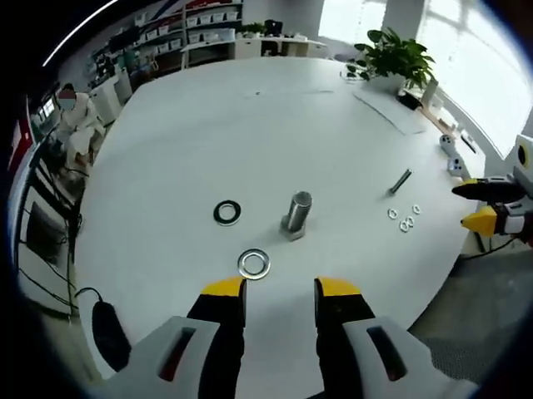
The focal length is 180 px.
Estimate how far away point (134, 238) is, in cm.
18.5
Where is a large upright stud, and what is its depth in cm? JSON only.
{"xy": [296, 214], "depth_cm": 16.8}
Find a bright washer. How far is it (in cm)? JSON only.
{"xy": [253, 264], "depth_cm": 18.7}
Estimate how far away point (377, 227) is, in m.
0.222
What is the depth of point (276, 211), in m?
0.225
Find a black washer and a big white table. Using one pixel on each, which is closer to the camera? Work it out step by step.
Black washer: at (226, 212), depth ≈ 22.0 cm
Big white table: at (250, 133), depth ≈ 31.0 cm
Depths: 22.0 < 31.0
Answer: black washer
